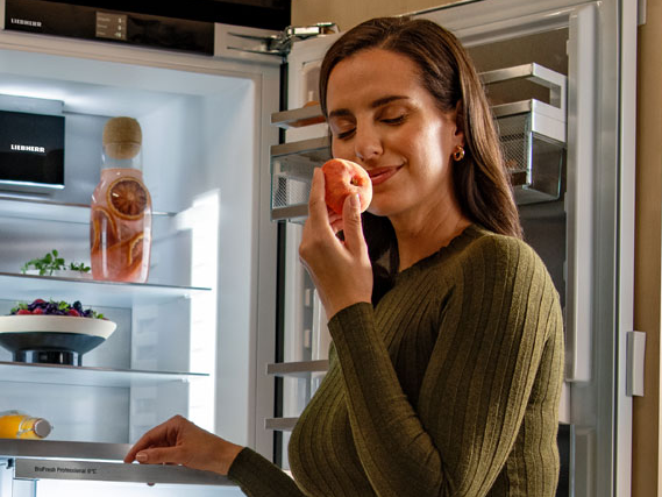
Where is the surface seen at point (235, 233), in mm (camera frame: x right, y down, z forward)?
(-172, -27, 2764)

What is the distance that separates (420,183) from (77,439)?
1.66 meters

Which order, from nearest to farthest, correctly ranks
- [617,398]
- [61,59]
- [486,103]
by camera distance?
[486,103] → [617,398] → [61,59]

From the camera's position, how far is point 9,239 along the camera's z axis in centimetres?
295

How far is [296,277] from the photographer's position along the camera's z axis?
8.69 ft

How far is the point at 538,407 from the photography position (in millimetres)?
1364

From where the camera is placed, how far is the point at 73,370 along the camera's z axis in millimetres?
2648

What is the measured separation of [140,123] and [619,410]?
1.27 m

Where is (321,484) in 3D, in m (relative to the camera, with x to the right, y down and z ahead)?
(-0.01, 0.22, 1.46)

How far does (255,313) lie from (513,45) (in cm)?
69

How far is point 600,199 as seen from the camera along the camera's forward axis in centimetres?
214

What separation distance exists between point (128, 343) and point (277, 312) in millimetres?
458

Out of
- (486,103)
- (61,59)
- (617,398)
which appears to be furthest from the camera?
(61,59)

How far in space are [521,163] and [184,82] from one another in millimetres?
909

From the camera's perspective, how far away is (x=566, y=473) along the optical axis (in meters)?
2.23

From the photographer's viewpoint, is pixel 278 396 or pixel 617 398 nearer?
pixel 617 398

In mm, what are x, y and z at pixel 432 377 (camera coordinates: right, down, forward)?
(84, 111, 1346)

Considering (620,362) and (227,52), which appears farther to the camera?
(227,52)

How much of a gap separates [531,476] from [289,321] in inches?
52.2

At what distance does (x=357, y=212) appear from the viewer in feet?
4.69

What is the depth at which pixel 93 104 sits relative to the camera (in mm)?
2912

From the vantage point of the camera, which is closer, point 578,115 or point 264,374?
point 578,115

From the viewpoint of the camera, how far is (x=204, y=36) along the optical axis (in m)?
2.68
